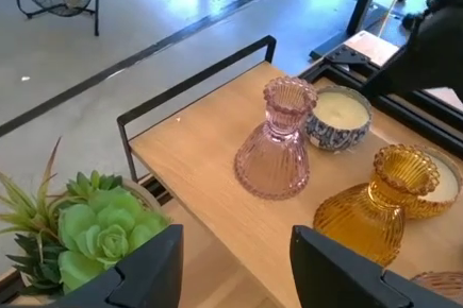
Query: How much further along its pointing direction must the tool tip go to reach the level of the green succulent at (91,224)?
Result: 0.149 meters
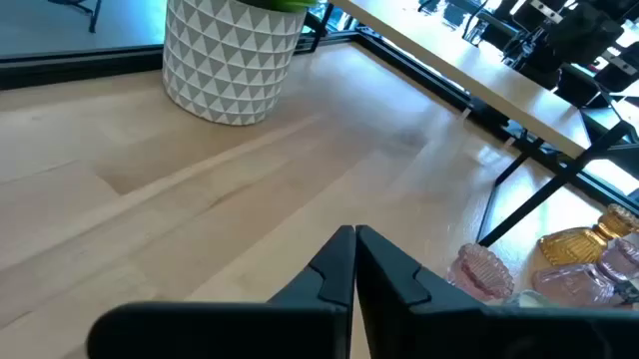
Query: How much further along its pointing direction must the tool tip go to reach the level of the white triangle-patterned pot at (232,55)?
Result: 0.217 meters
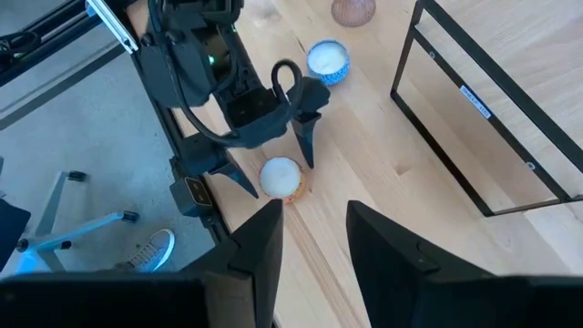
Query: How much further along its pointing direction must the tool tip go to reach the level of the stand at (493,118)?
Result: 0.157 meters
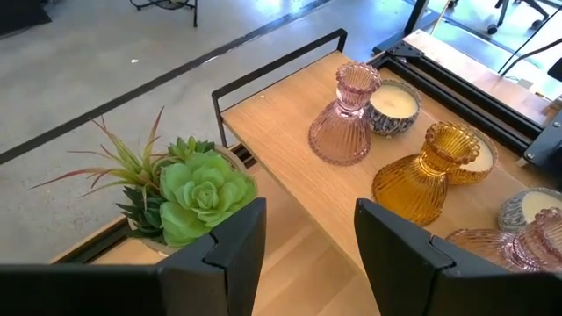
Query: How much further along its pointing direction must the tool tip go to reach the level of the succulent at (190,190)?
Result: 0.146 meters
